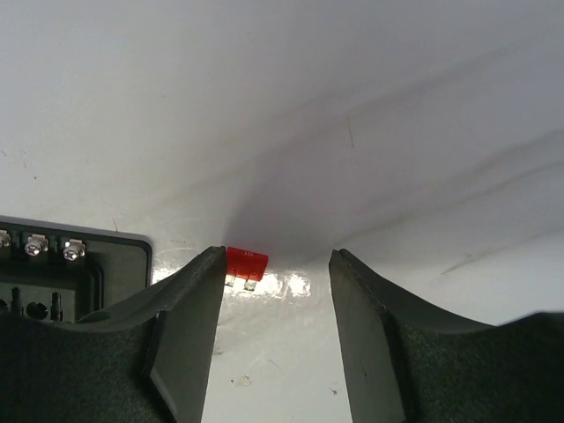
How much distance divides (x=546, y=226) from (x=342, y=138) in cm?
10.7

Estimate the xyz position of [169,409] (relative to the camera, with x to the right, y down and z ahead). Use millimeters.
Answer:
(-25, 43, 76)

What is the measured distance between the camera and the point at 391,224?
0.156 metres

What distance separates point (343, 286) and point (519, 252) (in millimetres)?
103

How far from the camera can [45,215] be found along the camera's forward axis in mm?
147

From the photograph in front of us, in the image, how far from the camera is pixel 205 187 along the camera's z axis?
14.7 centimetres

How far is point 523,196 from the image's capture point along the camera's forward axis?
0.511 ft

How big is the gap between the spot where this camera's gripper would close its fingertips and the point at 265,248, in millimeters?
9

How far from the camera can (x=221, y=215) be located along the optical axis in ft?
0.495

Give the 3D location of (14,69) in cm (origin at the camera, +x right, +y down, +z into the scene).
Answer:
(-10.2, -5.5, 13.0)

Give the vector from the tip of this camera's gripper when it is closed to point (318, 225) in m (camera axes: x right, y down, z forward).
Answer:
(0.021, -0.013, 0.006)

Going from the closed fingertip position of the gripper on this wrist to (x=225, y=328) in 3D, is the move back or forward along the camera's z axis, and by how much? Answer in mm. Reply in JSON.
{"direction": "forward", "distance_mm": 19}

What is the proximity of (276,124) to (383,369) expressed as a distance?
3.93 inches

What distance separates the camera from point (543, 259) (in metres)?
0.166

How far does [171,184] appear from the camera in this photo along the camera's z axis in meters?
0.146

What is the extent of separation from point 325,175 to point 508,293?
0.111 meters

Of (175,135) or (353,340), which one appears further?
(175,135)

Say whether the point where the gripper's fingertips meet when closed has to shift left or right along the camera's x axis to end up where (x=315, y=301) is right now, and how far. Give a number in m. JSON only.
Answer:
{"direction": "right", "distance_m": 0.020}

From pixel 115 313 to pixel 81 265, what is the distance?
0.085m

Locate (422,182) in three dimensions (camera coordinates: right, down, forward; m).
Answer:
(0.061, -0.014, 0.151)

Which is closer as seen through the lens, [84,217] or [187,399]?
[187,399]

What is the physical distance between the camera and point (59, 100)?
13.4 centimetres

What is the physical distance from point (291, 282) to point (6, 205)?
12.7 cm

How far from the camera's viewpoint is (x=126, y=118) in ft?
0.450

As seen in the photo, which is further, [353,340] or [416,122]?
[416,122]
